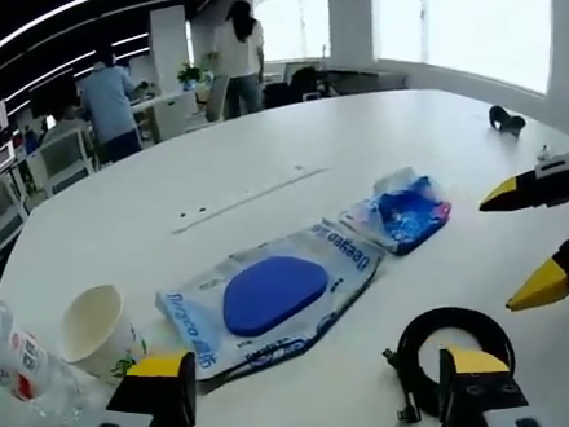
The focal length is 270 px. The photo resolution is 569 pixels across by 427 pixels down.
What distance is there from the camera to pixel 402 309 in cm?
22.8

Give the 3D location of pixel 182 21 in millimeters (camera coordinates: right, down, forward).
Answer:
(-2189, -4042, 4412)

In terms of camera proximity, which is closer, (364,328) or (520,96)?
(364,328)

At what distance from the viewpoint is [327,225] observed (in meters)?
0.325

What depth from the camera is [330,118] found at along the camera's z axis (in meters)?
0.831

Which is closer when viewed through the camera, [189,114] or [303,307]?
[303,307]

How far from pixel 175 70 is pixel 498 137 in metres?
5.733

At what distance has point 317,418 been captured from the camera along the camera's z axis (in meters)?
0.157

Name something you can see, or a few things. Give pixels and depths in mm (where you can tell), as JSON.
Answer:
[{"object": "toppled clear bottle", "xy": [23, 368]}, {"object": "large white table", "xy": [295, 167], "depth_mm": 522}, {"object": "coiled black cable", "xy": [450, 340]}, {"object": "crumpled blue packet", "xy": [405, 210], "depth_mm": 339}, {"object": "paper cup", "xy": [97, 328], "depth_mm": 178}]

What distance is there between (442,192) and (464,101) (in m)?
1.241

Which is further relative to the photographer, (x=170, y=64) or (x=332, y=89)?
(x=170, y=64)

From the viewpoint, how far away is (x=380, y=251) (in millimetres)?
264

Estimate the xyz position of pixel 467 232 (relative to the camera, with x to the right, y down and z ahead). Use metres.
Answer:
(0.244, 0.020, 0.309)

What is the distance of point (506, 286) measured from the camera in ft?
0.729

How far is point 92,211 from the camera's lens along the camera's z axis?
0.502m

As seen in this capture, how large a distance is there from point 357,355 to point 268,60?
4594mm

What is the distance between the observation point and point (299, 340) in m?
0.211

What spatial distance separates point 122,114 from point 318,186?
2.316 m
